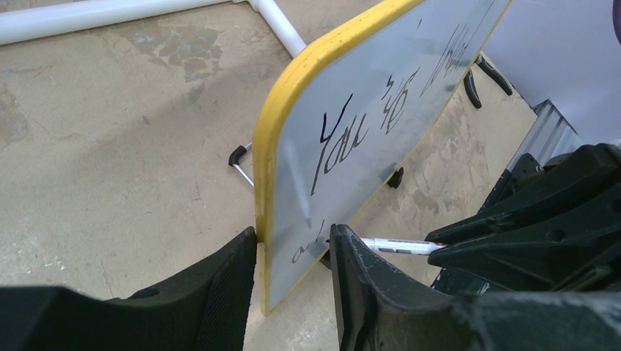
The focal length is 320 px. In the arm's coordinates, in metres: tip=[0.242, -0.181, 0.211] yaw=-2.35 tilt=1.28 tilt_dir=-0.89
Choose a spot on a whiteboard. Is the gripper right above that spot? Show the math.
Whiteboard: pixel (361, 93)
Going straight down, the gripper lands at: (288, 237)
Error right in the picture ≈ 0.009 m
Error up in the picture ≈ 0.045 m
Picture right, in the arm's axes = (cos(yaw), sin(yaw)) = (cos(-2.35), sin(-2.35)) = (-0.703, -0.711)
Picture up, in the arm's axes = (-sin(yaw), cos(yaw)) = (0.711, -0.703)
Move = error right × picture right + error up × picture up = 0.009 × (-0.703, -0.711) + 0.045 × (0.711, -0.703) = (0.026, -0.038) m
Target = tip + move = (0.242, -0.181) + (0.026, -0.038) = (0.268, -0.219) m
Length of the move = √(0.026² + (-0.038)²) = 0.046 m
Lined up (within 0.02 m)? 0.046 ≥ 0.02, so no
